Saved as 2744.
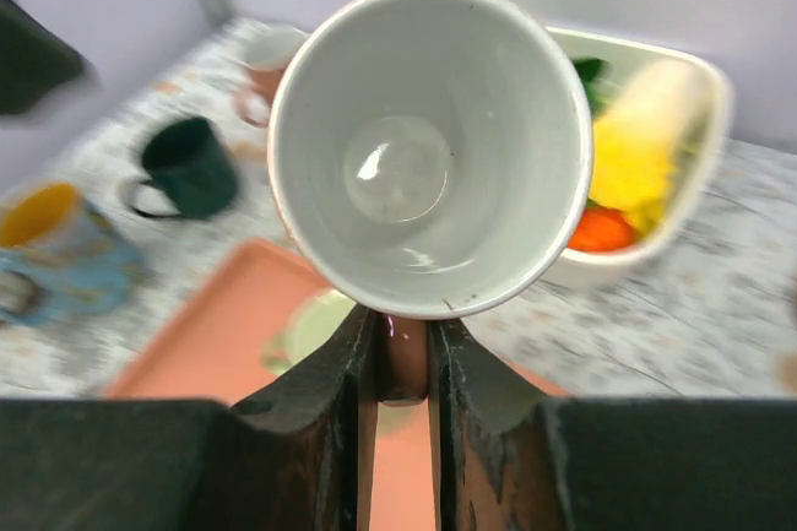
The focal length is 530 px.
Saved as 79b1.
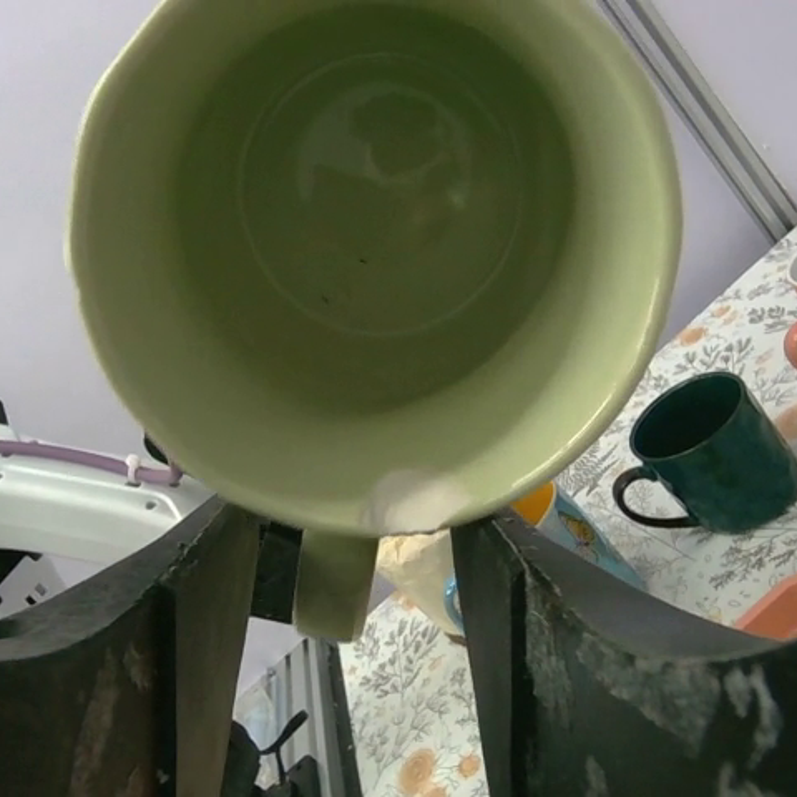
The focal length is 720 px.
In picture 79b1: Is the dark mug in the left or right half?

right

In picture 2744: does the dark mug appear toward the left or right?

left

